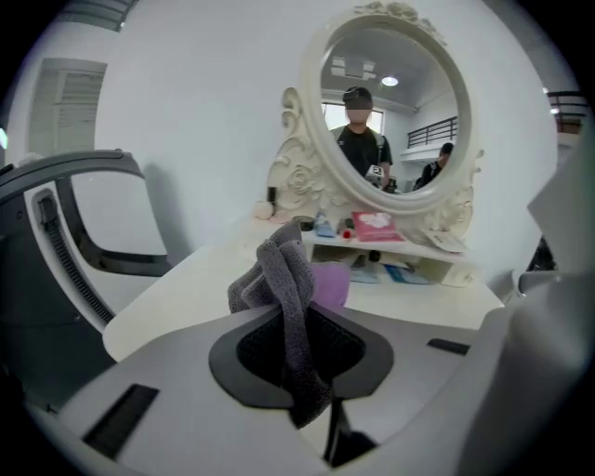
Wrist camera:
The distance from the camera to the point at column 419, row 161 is 3.394 m.
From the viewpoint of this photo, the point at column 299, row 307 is 0.090 m away.
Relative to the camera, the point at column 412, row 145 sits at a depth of 3.535 m.
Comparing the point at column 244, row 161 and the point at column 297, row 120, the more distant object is the point at column 244, row 161.
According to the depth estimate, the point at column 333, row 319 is 0.075 m from the camera.
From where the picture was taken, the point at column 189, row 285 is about 0.231 m away.
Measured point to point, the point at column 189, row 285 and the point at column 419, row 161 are 5.874 m apart.
